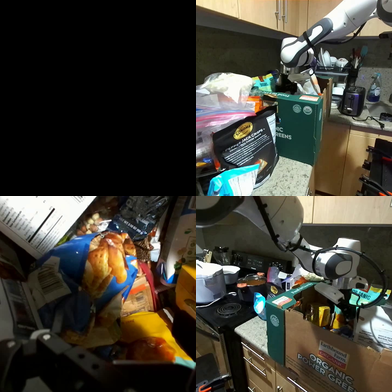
Measured from the camera, the blue wrapper at <78, 272> is 0.210 m away.
Measured point to point, the spot at pixel <192, 241> and the spot at pixel <77, 330> are 0.191 m apart.
Subtracting the depth of the spot at pixel <77, 351> from that of the spot at pixel <140, 307> gives 0.264 m.
